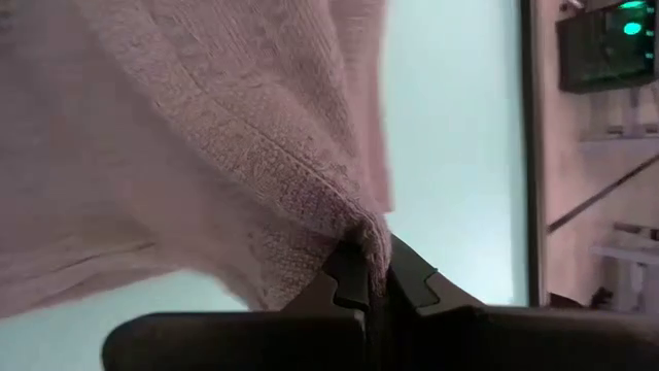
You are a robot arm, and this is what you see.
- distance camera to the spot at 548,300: 44.8 cm
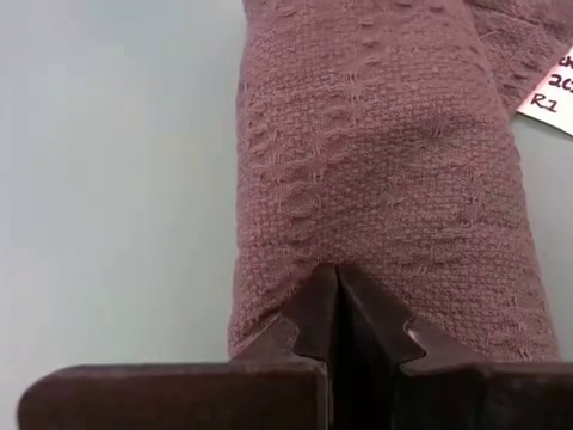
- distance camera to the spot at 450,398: 4.1 cm
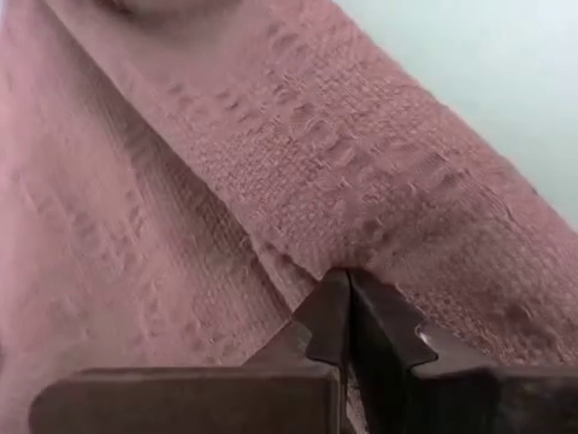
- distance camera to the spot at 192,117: 14.9 cm
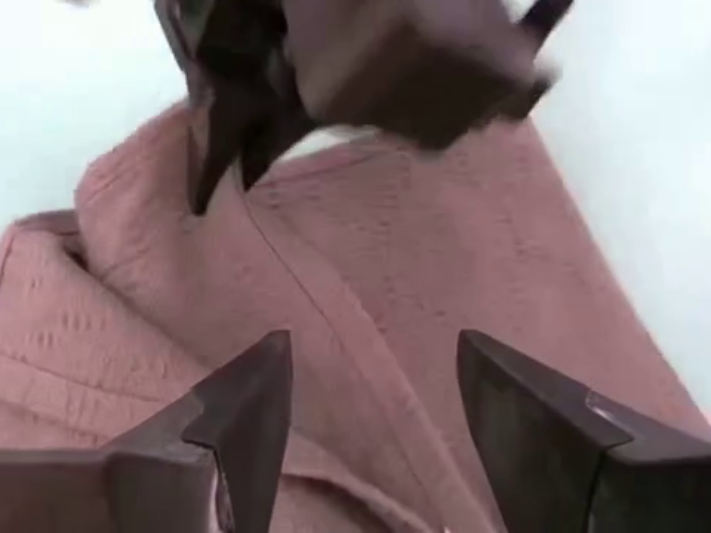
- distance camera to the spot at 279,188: 25.2 cm
